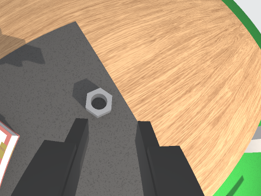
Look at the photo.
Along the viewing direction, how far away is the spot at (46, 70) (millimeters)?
~229 mm.
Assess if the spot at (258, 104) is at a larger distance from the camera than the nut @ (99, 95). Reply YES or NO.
YES.
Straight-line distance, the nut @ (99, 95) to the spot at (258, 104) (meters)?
~0.471 m.
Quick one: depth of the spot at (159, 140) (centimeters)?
~24.2 cm.
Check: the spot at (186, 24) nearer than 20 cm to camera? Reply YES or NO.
NO.
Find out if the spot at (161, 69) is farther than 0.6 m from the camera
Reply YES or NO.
NO.
